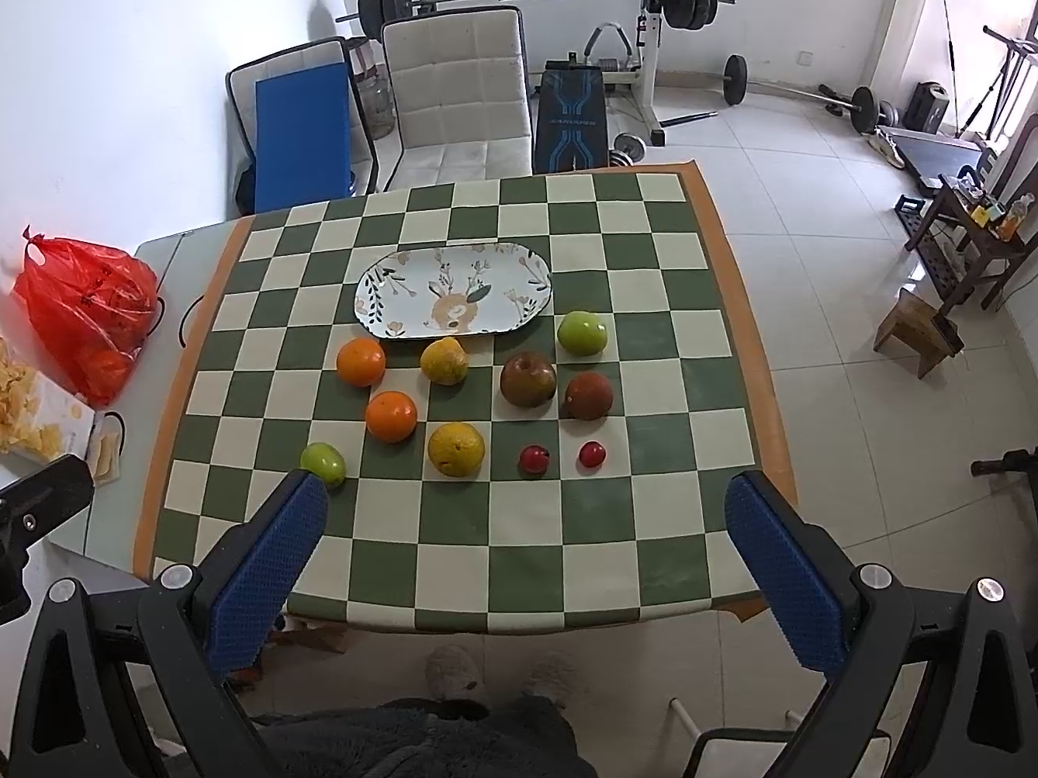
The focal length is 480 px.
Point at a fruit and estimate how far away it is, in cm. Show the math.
Location: (456, 447)
Opposite edges: (427, 450), (486, 450)
Apparent size = 486 - 427 = 59 px
Actual size ≈ 6.2 cm
Depth = focal length * actual size / apparent size = 480 * 6.2 / 59 = 50.4 cm
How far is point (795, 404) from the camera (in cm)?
127.3
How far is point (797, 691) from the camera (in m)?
0.80
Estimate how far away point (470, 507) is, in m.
0.50
